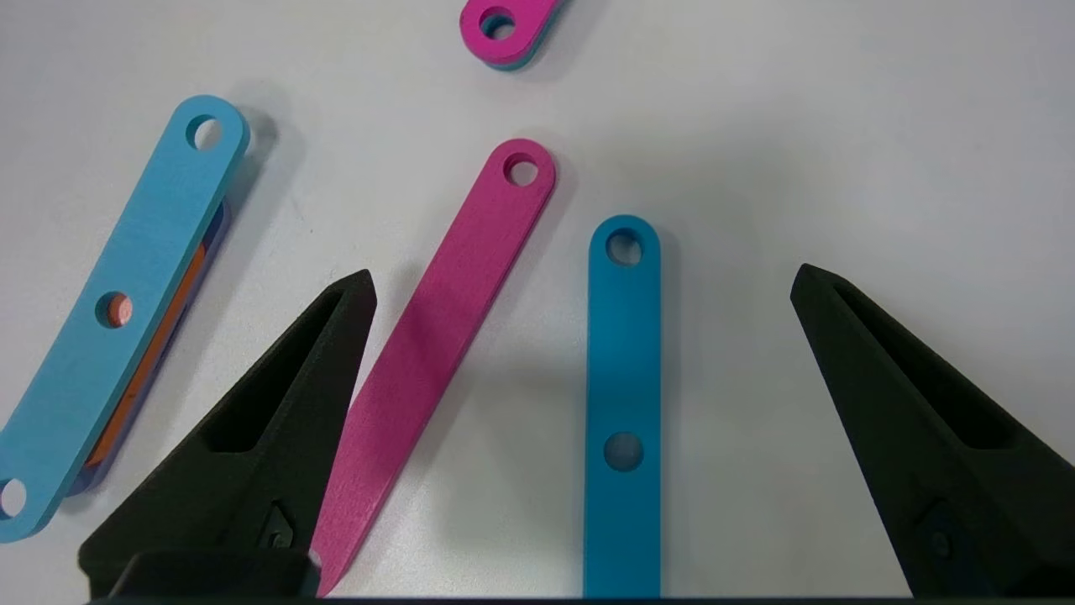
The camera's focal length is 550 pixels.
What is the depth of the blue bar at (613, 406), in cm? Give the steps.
True span ≈ 1.9 cm
Opposite edges: (585, 406), (660, 406)
Apparent span = 660 - 585 = 75 px
Distance = focal length × true span / apparent span = 550 × 1.9 / 75 = 13.9 cm
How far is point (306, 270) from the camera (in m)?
0.147
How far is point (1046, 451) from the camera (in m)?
0.075
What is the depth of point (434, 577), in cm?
13.7
